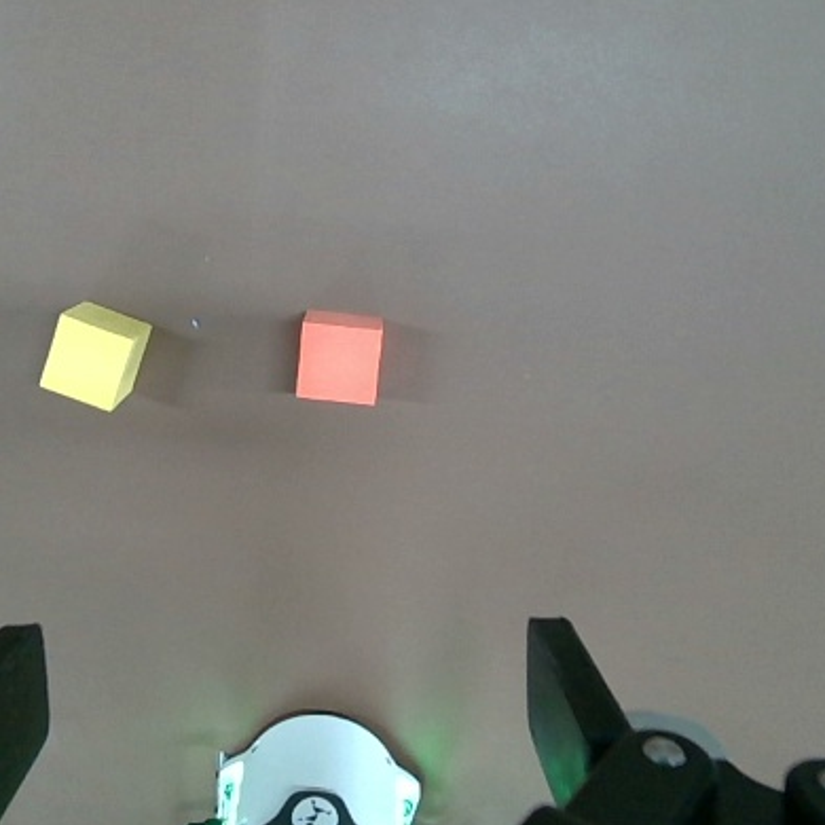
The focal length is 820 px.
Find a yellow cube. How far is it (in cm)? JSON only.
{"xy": [94, 360], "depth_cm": 63.2}
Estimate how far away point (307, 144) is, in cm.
65.1
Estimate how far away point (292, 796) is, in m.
0.68
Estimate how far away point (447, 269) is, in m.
0.67
